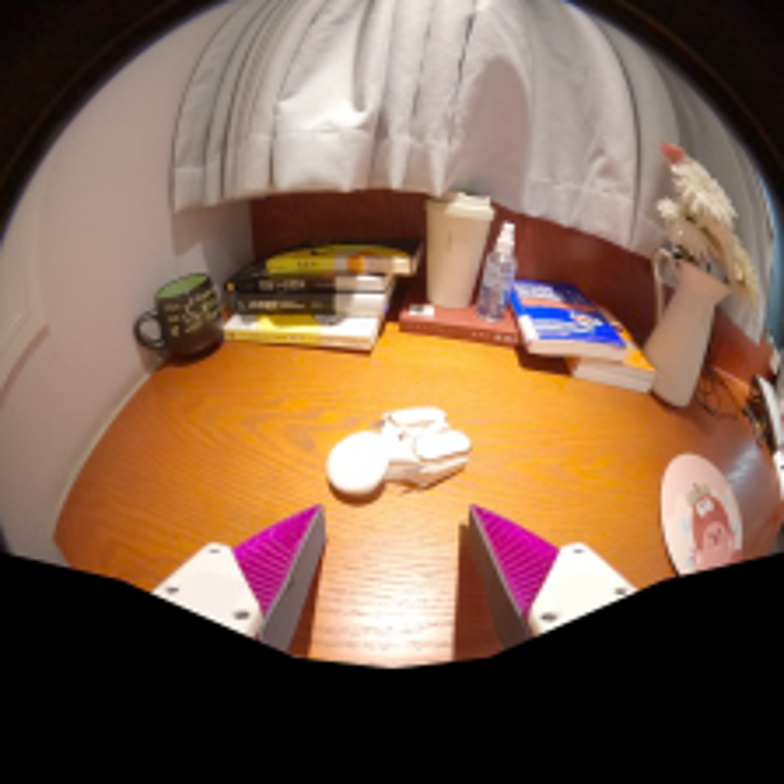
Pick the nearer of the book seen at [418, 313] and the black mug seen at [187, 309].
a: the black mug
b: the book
a
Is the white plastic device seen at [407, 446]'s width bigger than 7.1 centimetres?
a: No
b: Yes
a
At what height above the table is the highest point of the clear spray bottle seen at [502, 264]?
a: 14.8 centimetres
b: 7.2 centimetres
a
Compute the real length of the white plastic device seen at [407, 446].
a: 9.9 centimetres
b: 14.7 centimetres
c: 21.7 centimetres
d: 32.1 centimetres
a
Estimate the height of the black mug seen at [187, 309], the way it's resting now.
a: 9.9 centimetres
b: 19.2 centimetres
a
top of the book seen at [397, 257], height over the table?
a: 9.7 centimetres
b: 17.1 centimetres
a
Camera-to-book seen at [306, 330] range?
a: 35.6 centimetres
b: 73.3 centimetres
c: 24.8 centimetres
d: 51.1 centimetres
a
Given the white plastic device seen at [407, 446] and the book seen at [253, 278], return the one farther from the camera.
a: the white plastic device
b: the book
b
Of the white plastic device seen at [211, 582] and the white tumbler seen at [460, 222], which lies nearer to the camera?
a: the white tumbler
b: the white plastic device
b
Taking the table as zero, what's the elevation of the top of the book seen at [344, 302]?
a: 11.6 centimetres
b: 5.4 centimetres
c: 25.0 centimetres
b
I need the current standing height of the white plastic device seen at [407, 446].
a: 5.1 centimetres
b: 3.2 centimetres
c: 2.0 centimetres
b
